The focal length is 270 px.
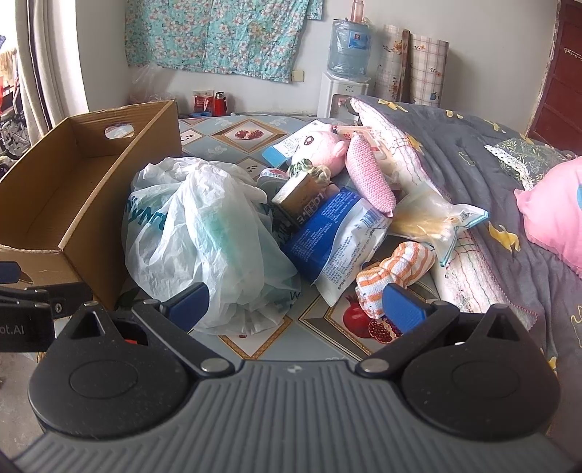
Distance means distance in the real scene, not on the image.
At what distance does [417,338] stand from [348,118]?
1.852 m

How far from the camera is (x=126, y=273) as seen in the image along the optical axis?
30.3cm

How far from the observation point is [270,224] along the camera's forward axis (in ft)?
1.047

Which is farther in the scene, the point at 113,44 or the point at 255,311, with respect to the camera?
the point at 113,44

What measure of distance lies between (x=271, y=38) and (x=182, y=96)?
2.517ft

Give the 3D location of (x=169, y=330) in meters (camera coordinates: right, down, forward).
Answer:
(-0.037, 0.032, 0.068)

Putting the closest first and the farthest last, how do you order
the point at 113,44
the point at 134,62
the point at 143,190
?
the point at 143,190
the point at 113,44
the point at 134,62

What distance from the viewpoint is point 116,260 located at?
27.9 cm

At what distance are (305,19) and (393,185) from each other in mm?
1640

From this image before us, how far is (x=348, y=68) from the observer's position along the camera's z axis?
4.945 feet

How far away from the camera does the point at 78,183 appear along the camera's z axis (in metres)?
0.425

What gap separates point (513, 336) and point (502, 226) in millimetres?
431

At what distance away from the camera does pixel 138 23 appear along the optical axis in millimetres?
1279

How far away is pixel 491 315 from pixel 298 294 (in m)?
0.252

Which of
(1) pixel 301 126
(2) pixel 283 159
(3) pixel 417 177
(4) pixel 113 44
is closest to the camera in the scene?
(3) pixel 417 177

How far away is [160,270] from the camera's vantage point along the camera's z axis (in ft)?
0.743

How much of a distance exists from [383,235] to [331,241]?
6.6cm

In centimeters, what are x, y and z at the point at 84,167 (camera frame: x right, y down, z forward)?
(-47.1, -12.0, 46.6)

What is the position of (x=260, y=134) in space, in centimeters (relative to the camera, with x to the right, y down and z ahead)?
(-8.0, -20.2, 60.4)

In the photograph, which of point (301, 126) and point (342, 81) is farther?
point (342, 81)

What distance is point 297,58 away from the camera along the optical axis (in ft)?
5.409

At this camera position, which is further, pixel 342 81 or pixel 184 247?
pixel 342 81

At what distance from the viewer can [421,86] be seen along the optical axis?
1595mm
